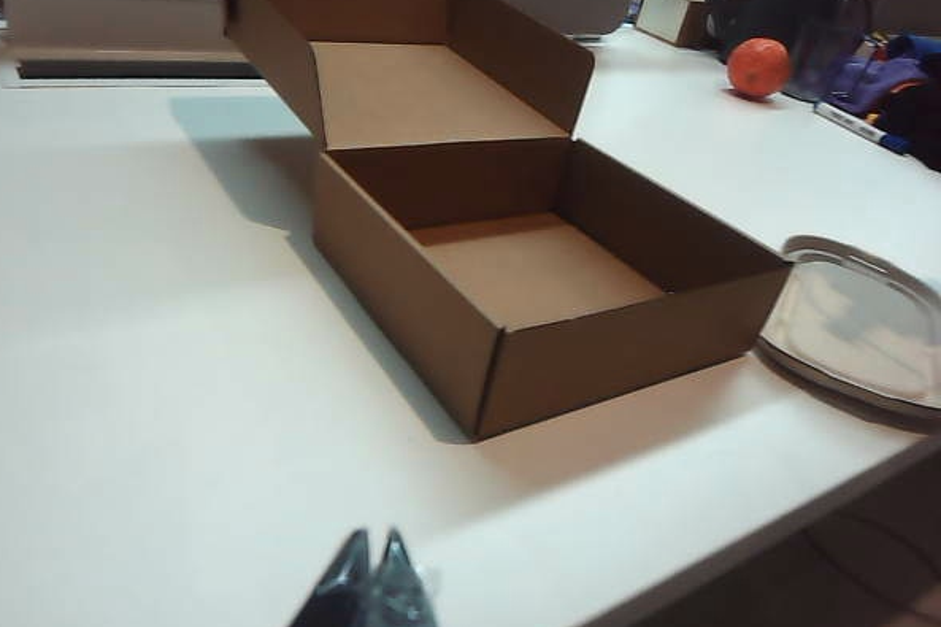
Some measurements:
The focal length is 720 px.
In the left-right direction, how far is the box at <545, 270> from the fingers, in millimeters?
right by 70 millimeters
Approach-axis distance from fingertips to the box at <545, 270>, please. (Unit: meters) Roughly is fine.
about 0.35 meters
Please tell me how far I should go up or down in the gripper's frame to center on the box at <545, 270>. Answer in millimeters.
down by 148 millimeters
